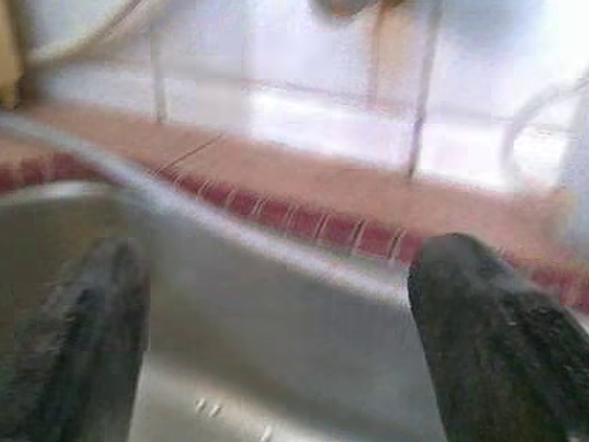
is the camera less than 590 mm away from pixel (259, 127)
Yes
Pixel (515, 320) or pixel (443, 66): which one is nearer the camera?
Pixel (515, 320)
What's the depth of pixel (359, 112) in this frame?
341 mm
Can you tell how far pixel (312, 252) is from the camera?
284 mm
